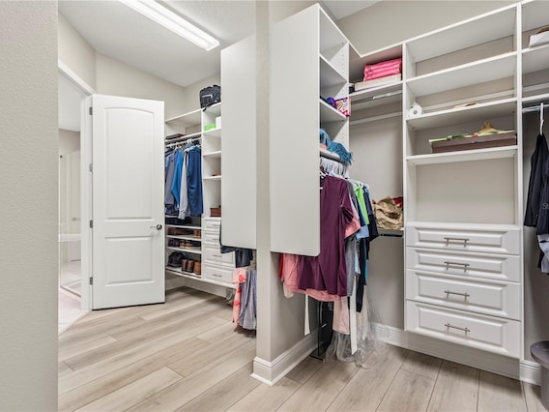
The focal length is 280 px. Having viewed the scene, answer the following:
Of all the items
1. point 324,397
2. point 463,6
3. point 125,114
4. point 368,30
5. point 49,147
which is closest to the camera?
point 49,147

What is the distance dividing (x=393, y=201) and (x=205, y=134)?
215 centimetres

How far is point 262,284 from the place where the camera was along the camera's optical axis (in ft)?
6.02

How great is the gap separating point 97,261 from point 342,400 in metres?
2.75

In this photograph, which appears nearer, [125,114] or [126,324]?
[126,324]

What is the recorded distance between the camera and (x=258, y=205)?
6.14 ft

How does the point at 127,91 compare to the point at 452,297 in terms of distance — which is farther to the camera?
the point at 127,91

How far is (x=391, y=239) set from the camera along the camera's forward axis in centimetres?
233

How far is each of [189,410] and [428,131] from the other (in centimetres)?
244

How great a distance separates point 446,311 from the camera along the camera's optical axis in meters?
1.86

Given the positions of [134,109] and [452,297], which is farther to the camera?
[134,109]

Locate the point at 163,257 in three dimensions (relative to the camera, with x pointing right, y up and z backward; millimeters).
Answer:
(-1323, -616, -3335)

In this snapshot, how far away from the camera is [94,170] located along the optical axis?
3018 millimetres

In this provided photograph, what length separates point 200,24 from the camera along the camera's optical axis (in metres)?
2.79

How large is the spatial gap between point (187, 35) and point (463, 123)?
265 centimetres

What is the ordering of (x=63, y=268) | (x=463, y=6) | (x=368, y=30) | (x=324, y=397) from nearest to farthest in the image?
(x=324, y=397), (x=463, y=6), (x=368, y=30), (x=63, y=268)

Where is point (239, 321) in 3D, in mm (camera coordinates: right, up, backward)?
(-319, -1036, -2526)

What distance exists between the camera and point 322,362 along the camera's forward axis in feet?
6.59

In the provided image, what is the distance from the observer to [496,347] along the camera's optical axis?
171 centimetres

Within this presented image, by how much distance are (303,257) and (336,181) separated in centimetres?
51

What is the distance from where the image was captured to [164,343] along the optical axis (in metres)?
2.27

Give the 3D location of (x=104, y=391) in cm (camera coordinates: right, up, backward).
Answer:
(-103, -112, -168)

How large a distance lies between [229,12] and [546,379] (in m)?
3.50
